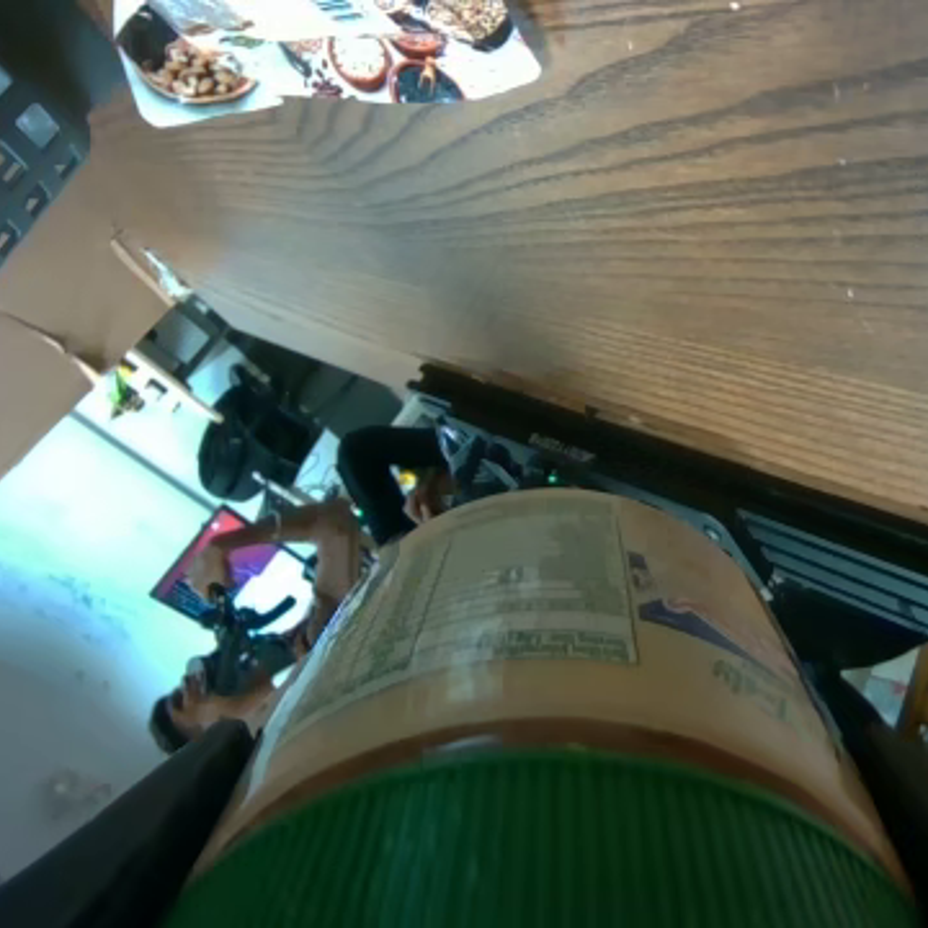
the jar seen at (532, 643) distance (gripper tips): 2.7 cm
